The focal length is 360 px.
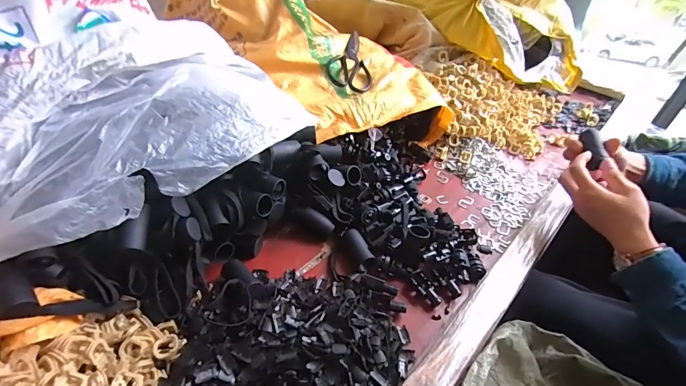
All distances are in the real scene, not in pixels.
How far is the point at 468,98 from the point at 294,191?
1.528ft

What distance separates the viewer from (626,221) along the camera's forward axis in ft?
1.627

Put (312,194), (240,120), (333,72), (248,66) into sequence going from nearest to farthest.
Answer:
(240,120), (312,194), (248,66), (333,72)

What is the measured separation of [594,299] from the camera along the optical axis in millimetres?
573

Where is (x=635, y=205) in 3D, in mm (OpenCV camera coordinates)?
(395, 16, 489)

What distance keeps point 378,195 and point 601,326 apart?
40.5cm

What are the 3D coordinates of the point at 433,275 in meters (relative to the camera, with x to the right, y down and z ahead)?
(0.132, 0.121, 0.527)

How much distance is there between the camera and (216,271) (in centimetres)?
49.5

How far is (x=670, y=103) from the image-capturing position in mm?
1406

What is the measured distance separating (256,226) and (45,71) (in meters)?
0.294

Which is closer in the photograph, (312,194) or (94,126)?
(94,126)

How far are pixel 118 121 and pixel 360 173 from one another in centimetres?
35.0

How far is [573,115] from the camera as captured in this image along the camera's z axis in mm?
920

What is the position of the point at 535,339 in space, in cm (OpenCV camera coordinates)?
(29.3, 22.3, 55.0)

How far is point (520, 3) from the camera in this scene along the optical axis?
848 mm

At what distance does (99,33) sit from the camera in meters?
0.416

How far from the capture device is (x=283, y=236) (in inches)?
23.07

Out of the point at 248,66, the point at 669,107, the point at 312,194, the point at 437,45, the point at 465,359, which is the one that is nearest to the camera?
the point at 465,359

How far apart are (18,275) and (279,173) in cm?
30.2

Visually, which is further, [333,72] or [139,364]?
[333,72]

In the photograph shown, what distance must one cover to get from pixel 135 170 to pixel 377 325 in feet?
1.105

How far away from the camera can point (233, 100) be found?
0.481 meters

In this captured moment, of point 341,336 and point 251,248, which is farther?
point 251,248
